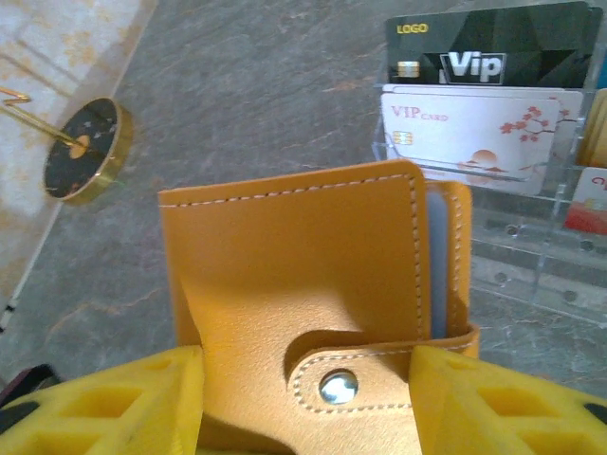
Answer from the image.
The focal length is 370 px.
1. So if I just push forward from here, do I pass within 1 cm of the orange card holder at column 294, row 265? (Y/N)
N
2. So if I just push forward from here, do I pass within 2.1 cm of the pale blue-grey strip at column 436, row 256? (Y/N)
N
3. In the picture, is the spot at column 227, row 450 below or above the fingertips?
below
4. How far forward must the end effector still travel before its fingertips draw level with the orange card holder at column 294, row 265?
5 mm
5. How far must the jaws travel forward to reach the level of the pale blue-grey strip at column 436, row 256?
8 mm
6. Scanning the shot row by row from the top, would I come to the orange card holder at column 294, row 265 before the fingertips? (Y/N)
Y
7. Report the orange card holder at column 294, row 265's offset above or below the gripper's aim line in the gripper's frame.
26 mm up
